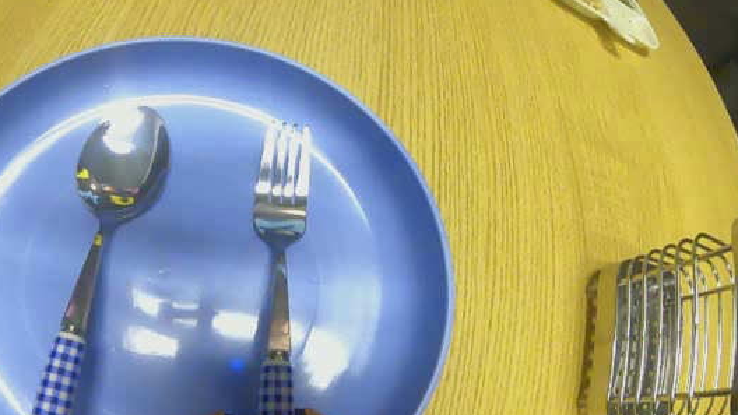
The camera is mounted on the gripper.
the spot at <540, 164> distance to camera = 25.4 cm
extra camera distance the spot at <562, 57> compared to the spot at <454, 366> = 14.4 cm
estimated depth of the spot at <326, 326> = 16.1 cm
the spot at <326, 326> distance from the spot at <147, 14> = 19.8 cm
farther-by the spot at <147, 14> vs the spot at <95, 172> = 5.4 cm
